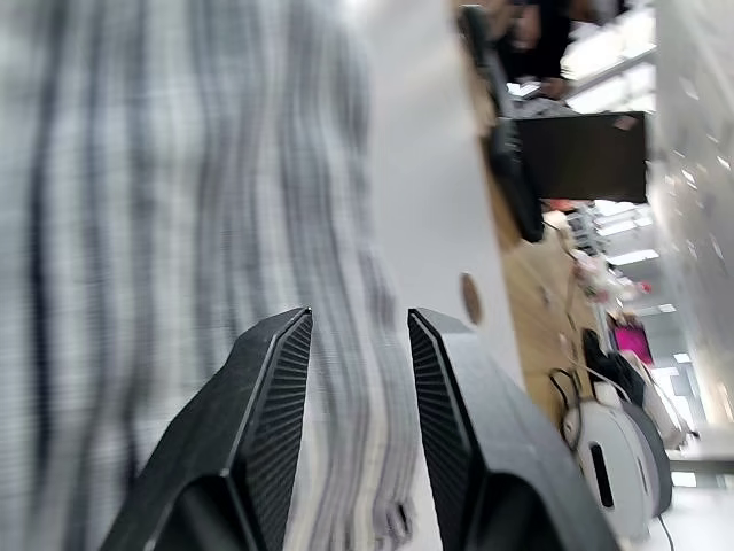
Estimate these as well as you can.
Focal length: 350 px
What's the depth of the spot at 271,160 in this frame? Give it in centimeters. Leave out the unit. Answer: 15.0
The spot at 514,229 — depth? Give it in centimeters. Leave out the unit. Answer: 57.2
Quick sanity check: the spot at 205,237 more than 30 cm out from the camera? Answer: No.
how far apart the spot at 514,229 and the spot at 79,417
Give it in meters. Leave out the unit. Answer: 0.598
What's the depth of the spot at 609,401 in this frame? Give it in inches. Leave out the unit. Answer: 19.3
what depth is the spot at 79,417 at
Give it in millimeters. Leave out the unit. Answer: 86
